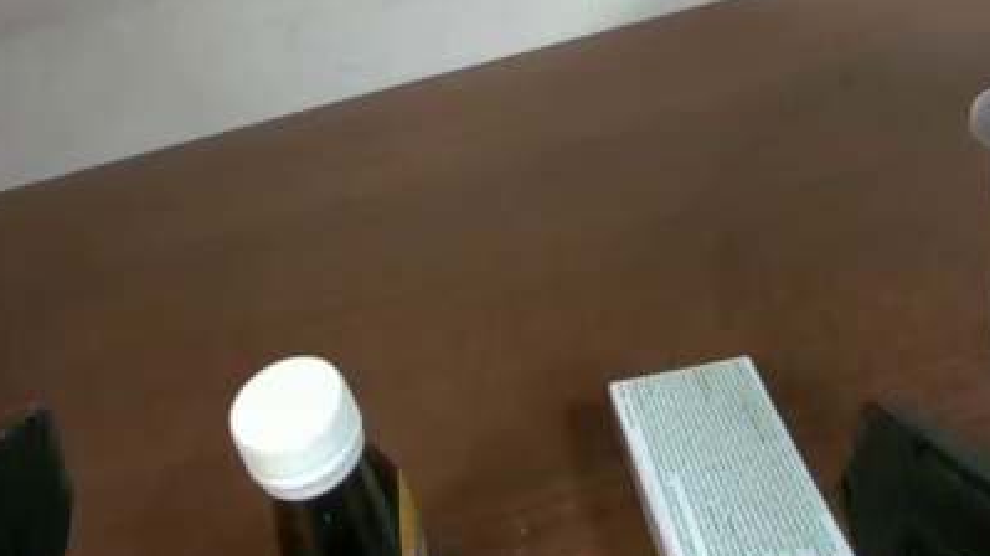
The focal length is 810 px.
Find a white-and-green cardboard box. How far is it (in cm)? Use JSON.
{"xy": [750, 544], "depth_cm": 22.9}
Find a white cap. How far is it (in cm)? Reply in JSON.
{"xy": [294, 410], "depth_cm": 17.3}
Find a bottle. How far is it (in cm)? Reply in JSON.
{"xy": [353, 547], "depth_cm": 18.6}
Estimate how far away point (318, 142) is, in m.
0.59
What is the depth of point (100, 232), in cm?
55.4
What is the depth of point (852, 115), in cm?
45.7
